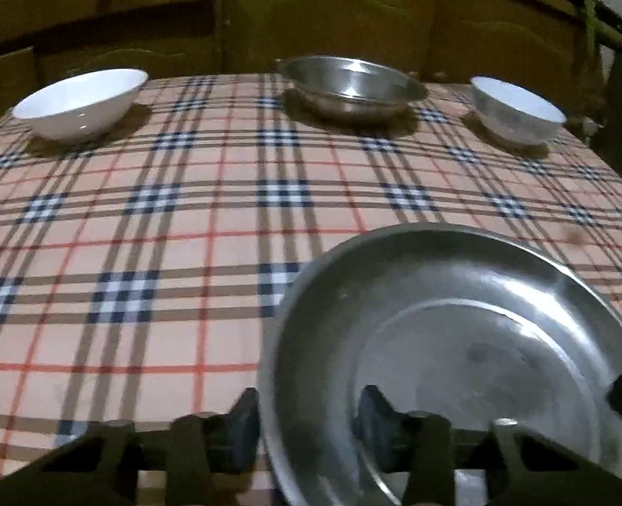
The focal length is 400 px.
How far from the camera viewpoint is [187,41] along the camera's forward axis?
2.075 feet

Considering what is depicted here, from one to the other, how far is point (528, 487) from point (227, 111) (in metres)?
0.438

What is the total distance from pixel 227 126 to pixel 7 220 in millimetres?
232

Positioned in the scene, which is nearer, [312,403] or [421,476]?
[421,476]

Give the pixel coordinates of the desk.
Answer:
(101, 241)

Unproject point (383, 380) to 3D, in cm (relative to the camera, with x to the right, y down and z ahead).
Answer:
(3.5, 6.0, 17.7)

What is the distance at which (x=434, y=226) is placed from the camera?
0.219m

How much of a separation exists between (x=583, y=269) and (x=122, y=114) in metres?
0.455

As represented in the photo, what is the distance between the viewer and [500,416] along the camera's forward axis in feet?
0.545

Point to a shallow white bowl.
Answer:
(82, 103)

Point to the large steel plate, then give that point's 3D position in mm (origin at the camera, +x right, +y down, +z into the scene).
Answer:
(463, 348), at (81, 49, 195)

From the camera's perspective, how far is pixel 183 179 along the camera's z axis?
1.006ft

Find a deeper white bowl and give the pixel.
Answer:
[515,112]

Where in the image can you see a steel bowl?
[350,88]

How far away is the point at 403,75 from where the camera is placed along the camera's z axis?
45.1 centimetres

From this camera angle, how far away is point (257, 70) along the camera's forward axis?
68.3 cm

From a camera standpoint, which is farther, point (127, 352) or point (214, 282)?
point (214, 282)

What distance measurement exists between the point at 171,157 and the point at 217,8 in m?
0.447

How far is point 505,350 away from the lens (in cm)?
19.5

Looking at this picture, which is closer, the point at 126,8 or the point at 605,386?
the point at 605,386

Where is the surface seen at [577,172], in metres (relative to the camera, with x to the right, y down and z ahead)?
(0.343, -0.117, 0.424)

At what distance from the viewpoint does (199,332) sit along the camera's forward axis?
0.647ft
